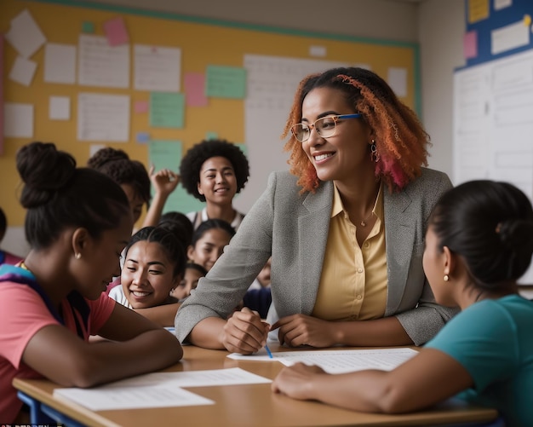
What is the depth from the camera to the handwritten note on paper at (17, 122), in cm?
443.4
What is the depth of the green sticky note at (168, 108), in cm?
482.4
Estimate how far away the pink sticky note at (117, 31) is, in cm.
468.8
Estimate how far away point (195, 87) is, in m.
4.914
